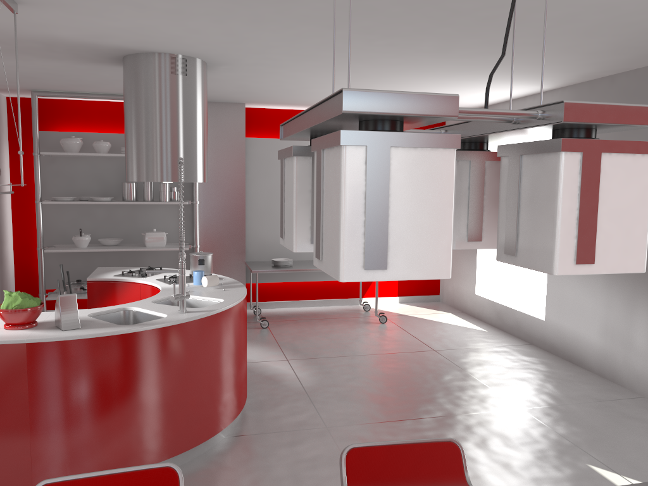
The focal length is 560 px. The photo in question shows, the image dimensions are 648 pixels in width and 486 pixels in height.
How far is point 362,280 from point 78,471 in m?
2.98

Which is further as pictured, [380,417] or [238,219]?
[238,219]

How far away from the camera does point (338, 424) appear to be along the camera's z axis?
12.7 ft

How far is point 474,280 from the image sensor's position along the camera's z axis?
7.04 metres

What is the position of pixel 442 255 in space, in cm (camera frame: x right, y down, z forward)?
(10, 1, 48)

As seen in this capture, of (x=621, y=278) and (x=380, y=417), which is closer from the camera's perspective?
(x=380, y=417)

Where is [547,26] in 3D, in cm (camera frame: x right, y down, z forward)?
(133, -129, 334)

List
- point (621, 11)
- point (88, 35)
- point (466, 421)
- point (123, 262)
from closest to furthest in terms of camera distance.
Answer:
point (621, 11) → point (88, 35) → point (466, 421) → point (123, 262)

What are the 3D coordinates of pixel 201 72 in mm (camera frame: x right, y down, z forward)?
(-954, -1329, 4372)

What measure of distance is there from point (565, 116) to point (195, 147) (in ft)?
13.5

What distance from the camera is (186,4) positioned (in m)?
3.01

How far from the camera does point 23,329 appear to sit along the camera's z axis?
115 inches

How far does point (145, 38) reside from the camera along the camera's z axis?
12.2 ft

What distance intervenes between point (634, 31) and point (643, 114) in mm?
3533

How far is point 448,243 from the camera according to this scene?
18.7 inches

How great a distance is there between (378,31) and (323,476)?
268 cm

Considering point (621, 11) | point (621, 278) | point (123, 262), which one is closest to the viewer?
point (621, 11)

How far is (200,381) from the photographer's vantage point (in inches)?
131

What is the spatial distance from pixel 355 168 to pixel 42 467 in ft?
9.93

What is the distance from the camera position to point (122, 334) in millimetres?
2932

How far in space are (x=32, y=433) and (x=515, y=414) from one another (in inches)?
124

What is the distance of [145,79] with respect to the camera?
4.17m
